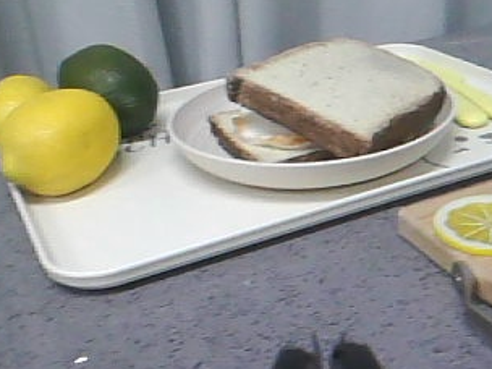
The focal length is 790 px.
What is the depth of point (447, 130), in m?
0.520
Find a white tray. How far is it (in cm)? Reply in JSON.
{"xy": [123, 227], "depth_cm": 47.1}
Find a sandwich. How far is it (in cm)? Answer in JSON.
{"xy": [311, 118], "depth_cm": 48.2}
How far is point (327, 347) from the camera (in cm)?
34.7
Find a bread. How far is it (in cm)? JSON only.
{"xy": [339, 91], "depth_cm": 51.6}
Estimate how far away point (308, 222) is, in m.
0.447
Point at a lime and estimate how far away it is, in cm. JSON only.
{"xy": [109, 84], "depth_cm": 56.1}
